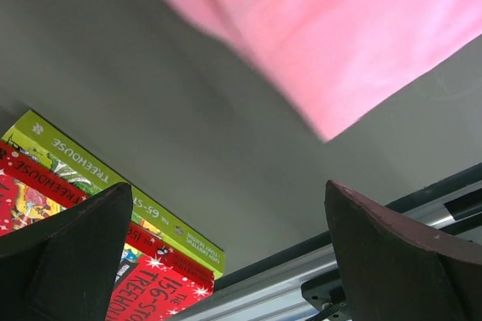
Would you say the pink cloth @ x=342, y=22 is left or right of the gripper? right
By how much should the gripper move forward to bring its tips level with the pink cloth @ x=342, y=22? 8.7 cm
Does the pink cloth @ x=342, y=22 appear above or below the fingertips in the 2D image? above
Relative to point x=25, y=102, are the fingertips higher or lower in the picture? lower
